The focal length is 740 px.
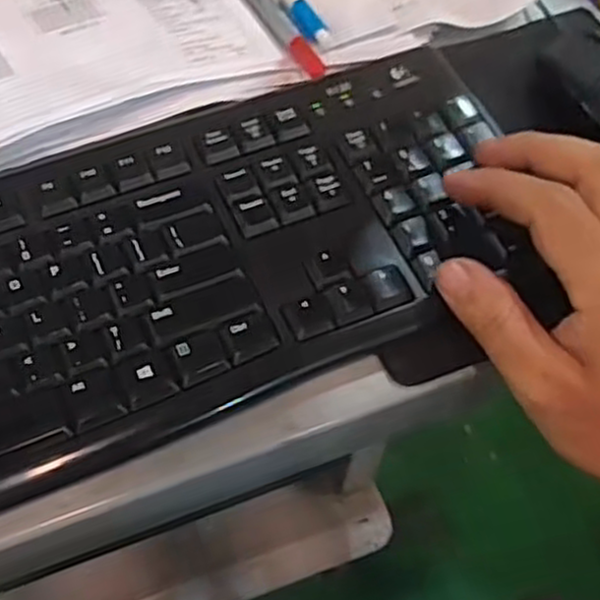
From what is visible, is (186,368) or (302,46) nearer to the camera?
(186,368)

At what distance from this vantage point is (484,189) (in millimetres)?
333

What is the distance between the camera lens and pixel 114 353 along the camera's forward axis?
301mm

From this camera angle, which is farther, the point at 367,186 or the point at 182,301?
the point at 367,186

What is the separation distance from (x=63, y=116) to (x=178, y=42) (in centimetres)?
7.5

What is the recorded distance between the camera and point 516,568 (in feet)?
4.445

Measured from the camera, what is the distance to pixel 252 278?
33.0 cm

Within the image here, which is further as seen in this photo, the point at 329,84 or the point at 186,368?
the point at 329,84

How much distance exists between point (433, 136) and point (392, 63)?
2.23 inches

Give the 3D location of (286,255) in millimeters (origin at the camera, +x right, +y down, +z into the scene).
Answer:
(-8, -19, 339)

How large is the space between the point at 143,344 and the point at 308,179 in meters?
0.116

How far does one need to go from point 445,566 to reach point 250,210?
1.208m

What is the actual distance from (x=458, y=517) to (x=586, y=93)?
1122 mm

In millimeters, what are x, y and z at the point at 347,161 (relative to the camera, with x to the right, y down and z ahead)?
(20, -65, 369)

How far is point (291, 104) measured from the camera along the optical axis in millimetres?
384

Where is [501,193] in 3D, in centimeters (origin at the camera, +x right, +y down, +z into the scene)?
(8.1, -4.3, 32.7)

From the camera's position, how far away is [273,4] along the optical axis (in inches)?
16.92

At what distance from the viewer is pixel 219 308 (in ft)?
1.049

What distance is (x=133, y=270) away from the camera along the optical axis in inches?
12.71

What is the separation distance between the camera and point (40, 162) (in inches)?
13.61

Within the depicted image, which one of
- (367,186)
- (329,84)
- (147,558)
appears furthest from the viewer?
(147,558)

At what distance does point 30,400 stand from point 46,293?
50 millimetres

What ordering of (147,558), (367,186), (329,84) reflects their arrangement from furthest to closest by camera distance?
(147,558), (329,84), (367,186)
